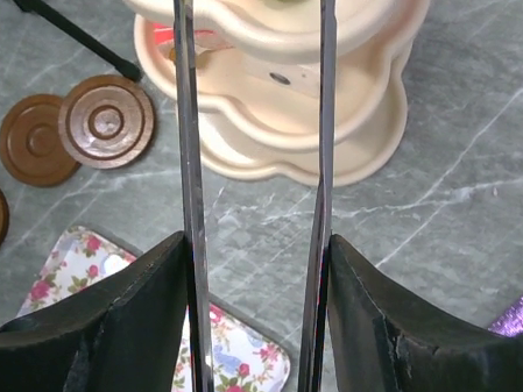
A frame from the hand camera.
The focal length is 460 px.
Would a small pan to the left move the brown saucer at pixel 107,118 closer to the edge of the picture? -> No.
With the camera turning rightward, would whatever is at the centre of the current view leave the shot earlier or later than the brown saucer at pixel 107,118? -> Later.
